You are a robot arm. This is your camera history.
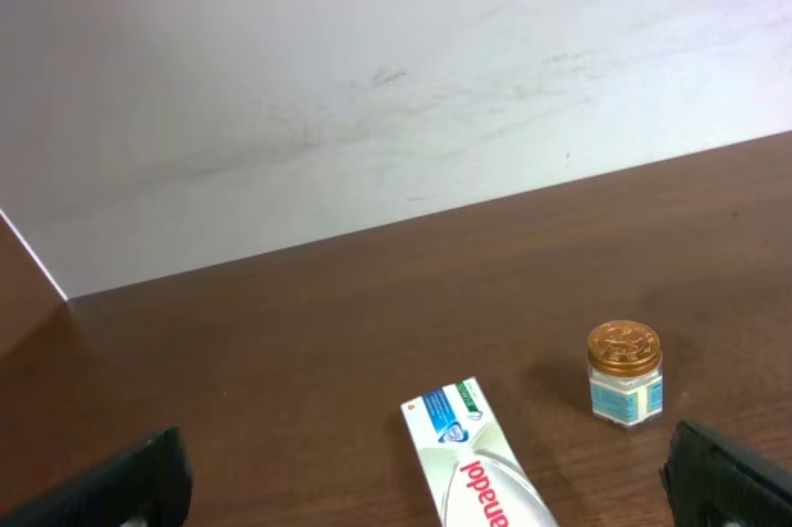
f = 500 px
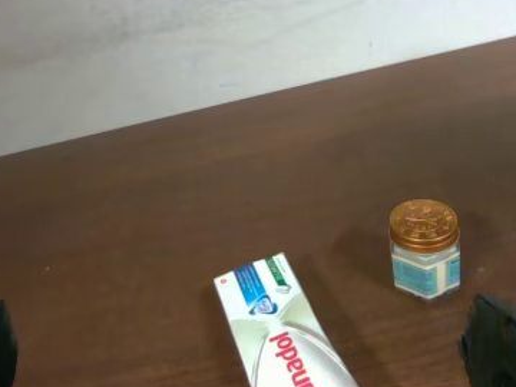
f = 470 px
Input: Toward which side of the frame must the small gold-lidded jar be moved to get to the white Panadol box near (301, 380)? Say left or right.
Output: left
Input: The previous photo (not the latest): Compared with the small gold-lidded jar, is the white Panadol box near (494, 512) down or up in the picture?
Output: down
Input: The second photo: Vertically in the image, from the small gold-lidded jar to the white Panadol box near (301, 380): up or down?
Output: down
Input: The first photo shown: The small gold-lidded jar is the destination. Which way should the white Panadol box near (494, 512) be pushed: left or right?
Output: right
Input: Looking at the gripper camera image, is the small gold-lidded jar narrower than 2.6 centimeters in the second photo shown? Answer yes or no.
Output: no
